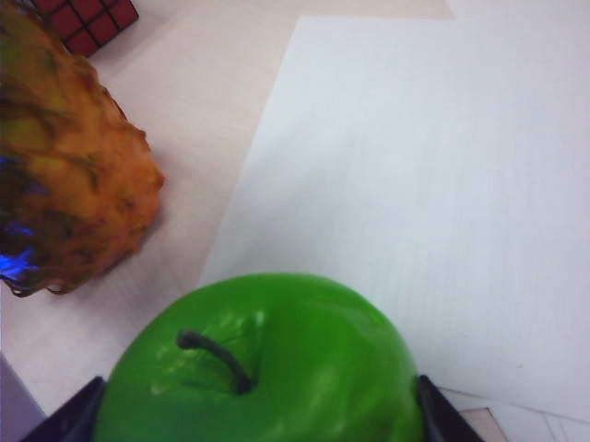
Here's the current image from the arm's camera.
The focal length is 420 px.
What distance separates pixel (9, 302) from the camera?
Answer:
Roughly 211 millimetres.
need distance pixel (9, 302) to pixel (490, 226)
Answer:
The distance is about 235 millimetres.
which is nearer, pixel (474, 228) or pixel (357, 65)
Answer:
Closer: pixel (474, 228)
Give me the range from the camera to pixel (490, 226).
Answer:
I'd say 188 millimetres.
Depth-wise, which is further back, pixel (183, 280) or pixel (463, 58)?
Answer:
Probably pixel (463, 58).
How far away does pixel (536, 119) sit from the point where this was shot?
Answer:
211 millimetres or so.
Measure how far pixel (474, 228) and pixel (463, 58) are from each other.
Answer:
approx 110 millimetres
